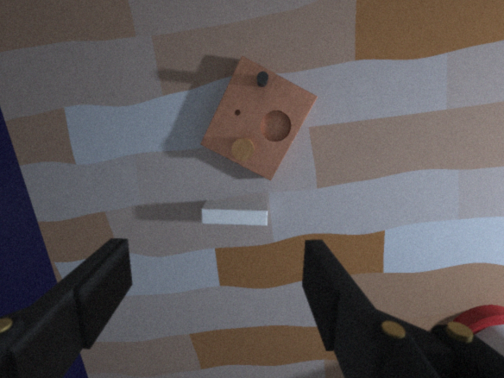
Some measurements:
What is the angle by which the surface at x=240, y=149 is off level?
0 degrees
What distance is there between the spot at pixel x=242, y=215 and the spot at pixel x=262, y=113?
4.0 inches
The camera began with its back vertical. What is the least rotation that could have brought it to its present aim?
76 degrees
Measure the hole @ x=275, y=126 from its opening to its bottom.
0.4 inches
